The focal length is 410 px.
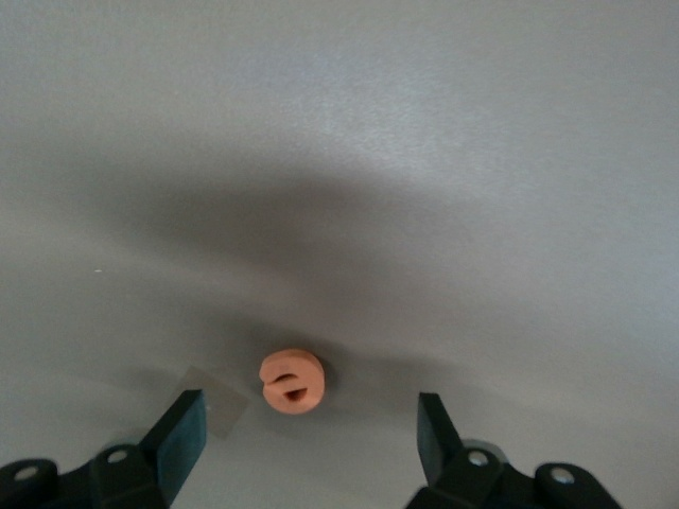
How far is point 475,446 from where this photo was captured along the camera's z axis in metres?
0.11

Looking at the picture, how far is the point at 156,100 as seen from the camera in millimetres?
150

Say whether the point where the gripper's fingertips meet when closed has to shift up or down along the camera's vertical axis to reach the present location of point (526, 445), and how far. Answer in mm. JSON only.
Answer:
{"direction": "down", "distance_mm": 26}

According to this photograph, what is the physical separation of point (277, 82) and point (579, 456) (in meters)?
0.21

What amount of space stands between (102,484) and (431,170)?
0.14 meters

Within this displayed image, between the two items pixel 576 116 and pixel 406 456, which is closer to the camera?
pixel 576 116

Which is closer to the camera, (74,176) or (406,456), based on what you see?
(74,176)

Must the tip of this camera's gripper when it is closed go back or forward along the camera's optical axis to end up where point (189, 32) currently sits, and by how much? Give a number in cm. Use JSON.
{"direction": "back", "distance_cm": 1.8}

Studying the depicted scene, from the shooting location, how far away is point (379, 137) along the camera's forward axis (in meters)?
0.15

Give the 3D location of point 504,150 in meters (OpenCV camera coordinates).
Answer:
(0.062, -0.041, 0.156)

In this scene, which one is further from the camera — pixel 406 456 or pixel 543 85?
pixel 406 456

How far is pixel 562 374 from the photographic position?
17.6 centimetres

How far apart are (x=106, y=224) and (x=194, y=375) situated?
7.1 cm

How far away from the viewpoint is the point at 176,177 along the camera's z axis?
15.6cm

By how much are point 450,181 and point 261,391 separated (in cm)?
11.7

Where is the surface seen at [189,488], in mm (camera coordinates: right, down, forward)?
(-69, 105, 184)

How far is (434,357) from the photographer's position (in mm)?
173

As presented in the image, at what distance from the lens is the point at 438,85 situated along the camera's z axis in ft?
0.50

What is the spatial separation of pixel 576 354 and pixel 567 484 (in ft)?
0.30

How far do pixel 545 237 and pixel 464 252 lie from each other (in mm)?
33

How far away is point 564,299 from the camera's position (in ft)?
0.56

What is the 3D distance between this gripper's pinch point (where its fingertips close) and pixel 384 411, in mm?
33

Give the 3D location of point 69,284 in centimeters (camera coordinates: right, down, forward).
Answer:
(-11.0, 1.1, 16.4)

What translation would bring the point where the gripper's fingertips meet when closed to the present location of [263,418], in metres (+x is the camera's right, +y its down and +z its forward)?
(-0.023, 0.011, 0.014)

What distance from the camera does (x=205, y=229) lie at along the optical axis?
160 millimetres
